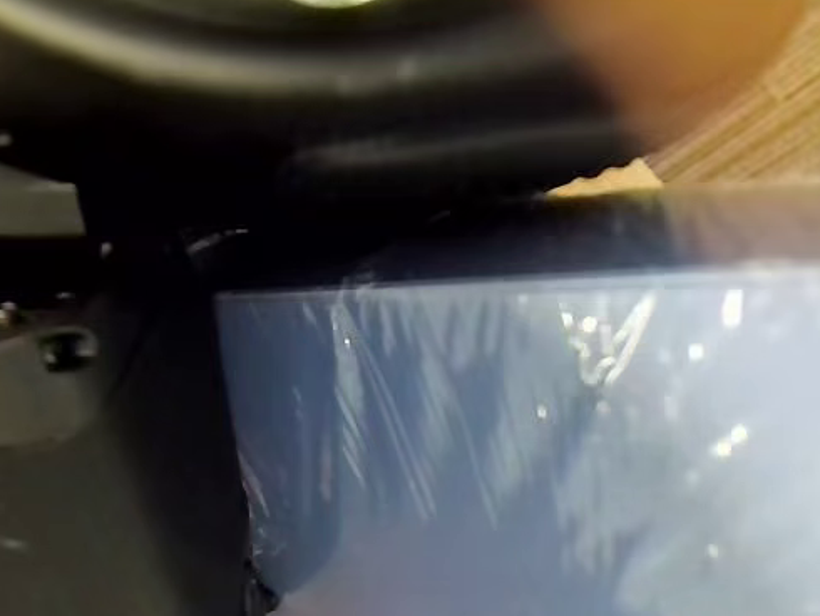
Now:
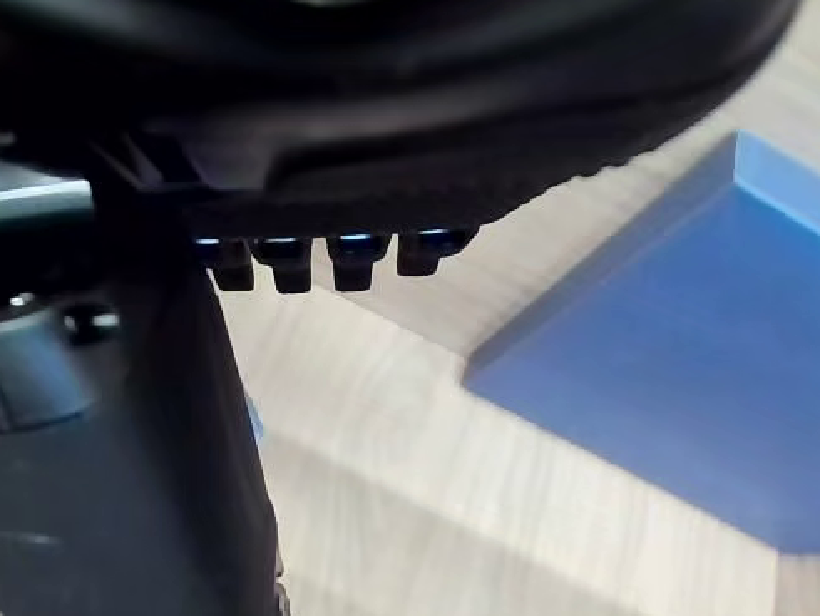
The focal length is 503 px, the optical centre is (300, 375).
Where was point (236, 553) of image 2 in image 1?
on the gripper
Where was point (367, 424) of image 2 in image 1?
out of view
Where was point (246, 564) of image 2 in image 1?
on the gripper
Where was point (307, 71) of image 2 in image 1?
on the gripper
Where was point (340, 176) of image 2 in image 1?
on the gripper
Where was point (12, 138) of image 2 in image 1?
on the gripper
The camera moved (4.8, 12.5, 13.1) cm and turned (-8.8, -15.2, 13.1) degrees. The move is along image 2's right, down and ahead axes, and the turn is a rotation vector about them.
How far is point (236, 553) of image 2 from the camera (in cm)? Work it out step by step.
Match in image 1: it moves with the camera, so can't triangulate
Estimated depth ≈ 6.1 cm
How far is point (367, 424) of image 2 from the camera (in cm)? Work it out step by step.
Match in image 1: out of view, so can't triangulate
Estimated depth ≈ 36.5 cm
